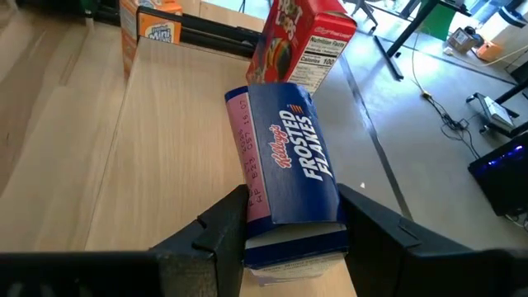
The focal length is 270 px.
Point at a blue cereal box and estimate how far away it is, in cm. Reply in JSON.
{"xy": [298, 240], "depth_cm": 8.7}
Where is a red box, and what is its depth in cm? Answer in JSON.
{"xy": [308, 31], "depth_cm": 20.1}
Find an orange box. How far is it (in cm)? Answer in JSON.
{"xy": [160, 29], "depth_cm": 39.1}
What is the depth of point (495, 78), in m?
3.810
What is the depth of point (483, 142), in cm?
261.7
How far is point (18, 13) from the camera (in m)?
0.432
